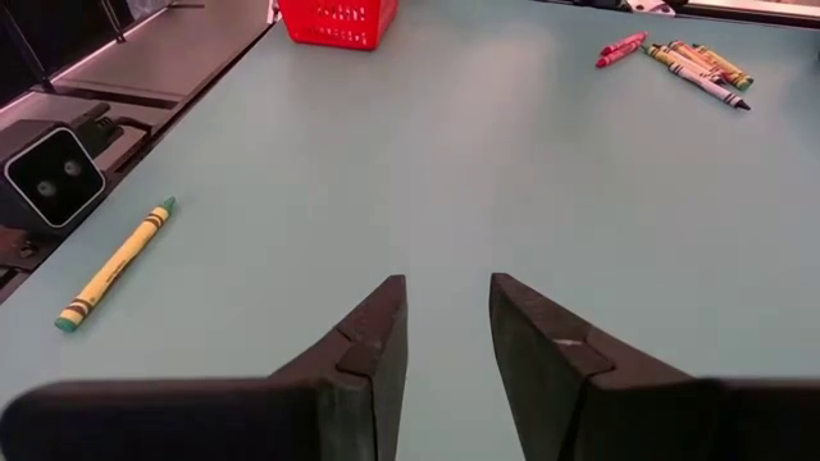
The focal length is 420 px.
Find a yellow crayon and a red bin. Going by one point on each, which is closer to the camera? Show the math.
Yellow crayon: at (78, 309), depth: about 19.4 cm
Red bin: at (337, 23), depth: about 39.8 cm
Depths: 19.4 < 39.8
Closer to the camera: yellow crayon
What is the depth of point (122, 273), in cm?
21.8
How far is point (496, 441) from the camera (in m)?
0.171
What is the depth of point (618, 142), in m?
0.330
